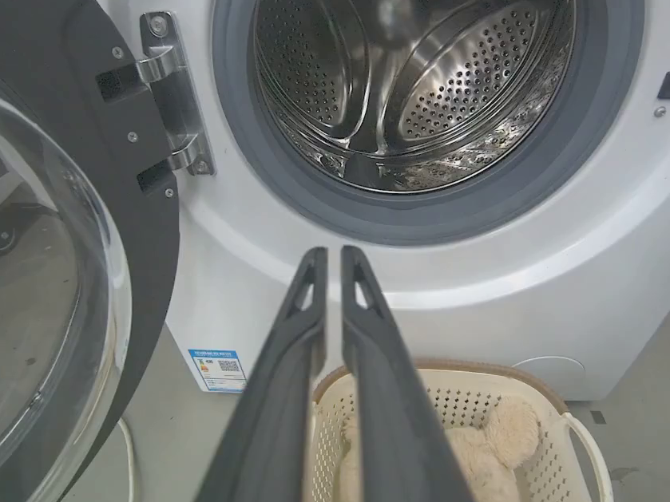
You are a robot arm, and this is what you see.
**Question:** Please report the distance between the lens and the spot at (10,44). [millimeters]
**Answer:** Roughly 204 millimeters.

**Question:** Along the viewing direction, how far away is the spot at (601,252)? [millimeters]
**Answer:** The depth is 376 millimeters.

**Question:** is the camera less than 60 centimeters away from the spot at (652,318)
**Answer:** Yes.

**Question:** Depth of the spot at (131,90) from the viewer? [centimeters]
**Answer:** The depth is 28.1 centimeters.

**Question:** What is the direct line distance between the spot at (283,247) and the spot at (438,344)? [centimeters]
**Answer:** Around 23.0 centimeters.

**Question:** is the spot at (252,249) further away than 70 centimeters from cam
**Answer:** No.

